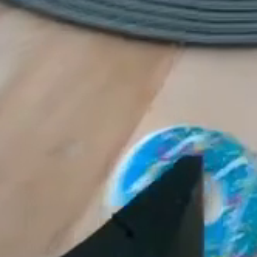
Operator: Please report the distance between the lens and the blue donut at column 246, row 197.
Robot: 14.7 cm
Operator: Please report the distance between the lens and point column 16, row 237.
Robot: 15.3 cm
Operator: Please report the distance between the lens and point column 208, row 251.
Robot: 14.2 cm
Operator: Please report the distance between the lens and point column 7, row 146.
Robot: 16.1 cm
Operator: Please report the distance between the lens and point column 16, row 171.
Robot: 15.9 cm
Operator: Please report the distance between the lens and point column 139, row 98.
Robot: 17.3 cm
